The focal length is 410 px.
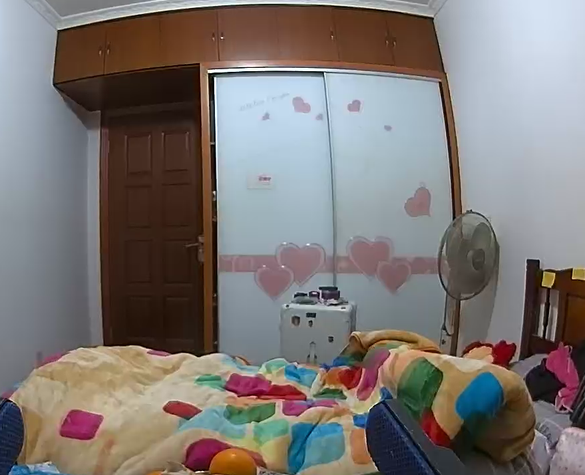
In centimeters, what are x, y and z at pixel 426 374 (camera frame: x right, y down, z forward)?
(31.2, 28.9, 85.5)

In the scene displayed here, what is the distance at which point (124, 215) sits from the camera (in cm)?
293.5

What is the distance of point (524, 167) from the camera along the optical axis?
1.723m

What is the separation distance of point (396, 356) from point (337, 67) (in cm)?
195.2

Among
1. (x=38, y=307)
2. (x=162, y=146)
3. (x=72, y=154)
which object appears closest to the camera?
(x=38, y=307)

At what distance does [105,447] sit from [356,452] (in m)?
0.505

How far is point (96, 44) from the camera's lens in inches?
91.86

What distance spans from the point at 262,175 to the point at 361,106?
76.2 cm

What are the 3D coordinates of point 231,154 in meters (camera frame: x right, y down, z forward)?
(-0.351, -0.497, 2.414)

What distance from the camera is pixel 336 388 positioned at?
1235mm

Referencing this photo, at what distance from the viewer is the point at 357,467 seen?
693 millimetres

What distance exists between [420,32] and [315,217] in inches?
59.75

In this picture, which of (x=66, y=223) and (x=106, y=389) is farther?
(x=66, y=223)

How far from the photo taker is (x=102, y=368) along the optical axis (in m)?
0.970

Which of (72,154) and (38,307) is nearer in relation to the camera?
(38,307)

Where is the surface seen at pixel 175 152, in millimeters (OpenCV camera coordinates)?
(-855, -653, 2974)

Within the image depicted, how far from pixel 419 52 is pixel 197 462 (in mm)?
2681

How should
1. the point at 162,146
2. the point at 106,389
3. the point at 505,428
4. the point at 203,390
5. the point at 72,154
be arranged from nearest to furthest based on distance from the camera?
the point at 505,428 < the point at 106,389 < the point at 203,390 < the point at 72,154 < the point at 162,146

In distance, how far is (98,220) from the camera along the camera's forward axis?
9.567 ft

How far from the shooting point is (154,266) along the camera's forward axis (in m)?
2.925

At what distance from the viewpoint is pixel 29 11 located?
1903mm

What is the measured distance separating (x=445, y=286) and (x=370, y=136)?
3.351 feet

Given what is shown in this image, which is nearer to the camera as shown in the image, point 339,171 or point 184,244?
point 339,171
